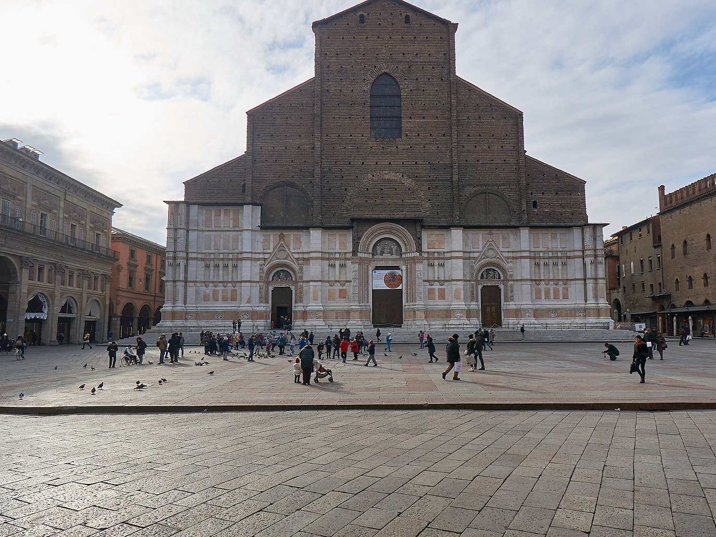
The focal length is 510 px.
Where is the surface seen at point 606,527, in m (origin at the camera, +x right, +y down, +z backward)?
(1.96, 2.04, -3.92)

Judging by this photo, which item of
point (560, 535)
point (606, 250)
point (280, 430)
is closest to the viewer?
point (560, 535)

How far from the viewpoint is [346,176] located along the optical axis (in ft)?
138

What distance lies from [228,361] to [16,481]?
18.5 m

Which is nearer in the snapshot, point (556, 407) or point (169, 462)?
point (169, 462)

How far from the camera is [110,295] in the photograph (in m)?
51.4

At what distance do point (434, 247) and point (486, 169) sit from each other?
7.89 m

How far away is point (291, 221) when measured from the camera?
4185cm

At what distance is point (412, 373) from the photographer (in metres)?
17.1

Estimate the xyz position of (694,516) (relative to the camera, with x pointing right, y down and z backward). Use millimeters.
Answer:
(2796, 2059, -4105)

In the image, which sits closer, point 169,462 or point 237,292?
point 169,462

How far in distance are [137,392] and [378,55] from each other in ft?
124

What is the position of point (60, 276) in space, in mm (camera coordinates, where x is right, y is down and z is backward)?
(-23537, 656, -41854)

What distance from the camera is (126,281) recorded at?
179ft

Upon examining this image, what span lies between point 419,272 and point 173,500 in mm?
36513

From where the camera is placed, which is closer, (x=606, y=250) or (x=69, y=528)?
(x=69, y=528)

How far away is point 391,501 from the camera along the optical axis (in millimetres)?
4578

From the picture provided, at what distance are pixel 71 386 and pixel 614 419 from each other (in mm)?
13646

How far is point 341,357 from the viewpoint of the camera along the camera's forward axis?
2624 cm

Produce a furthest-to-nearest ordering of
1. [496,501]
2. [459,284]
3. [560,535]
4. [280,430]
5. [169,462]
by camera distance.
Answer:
1. [459,284]
2. [280,430]
3. [169,462]
4. [496,501]
5. [560,535]

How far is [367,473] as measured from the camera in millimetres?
5507

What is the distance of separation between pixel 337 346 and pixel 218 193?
21.1 meters

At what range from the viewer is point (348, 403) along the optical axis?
1068 cm
